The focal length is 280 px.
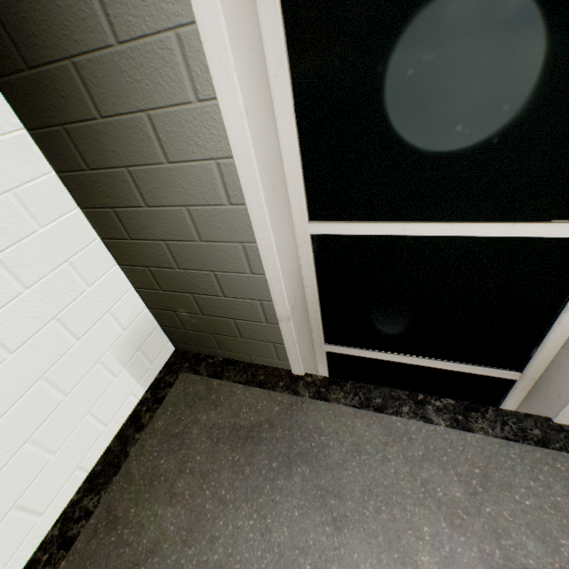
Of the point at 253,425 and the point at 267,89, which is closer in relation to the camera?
the point at 267,89

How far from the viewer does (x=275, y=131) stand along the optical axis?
981 mm

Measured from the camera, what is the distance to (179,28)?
75 cm

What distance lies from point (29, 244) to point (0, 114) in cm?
48

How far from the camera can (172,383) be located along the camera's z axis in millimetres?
1806

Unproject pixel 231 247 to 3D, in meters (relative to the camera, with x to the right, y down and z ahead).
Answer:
(-0.23, -0.16, 1.21)

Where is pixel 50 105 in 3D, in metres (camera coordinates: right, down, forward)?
(-0.84, -0.64, 1.02)

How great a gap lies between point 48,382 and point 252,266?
105 centimetres

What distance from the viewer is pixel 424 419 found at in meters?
1.40

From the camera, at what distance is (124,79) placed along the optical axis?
0.88 m

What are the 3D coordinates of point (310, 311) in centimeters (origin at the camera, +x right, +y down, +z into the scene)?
(14, 15, 157)

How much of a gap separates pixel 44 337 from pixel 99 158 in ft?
2.62

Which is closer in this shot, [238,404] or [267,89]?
[267,89]

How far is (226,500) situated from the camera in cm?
128

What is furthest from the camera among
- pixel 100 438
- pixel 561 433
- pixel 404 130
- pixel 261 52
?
pixel 100 438

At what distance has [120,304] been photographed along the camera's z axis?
62.3 inches

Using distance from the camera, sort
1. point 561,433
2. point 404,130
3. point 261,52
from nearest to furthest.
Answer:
1. point 261,52
2. point 404,130
3. point 561,433

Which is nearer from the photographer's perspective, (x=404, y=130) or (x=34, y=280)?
(x=404, y=130)

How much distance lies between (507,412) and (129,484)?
186cm

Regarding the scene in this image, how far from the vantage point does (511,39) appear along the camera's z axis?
711mm

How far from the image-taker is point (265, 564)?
3.61 feet

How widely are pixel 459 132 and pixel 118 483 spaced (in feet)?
6.76

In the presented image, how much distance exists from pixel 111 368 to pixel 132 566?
0.86 m
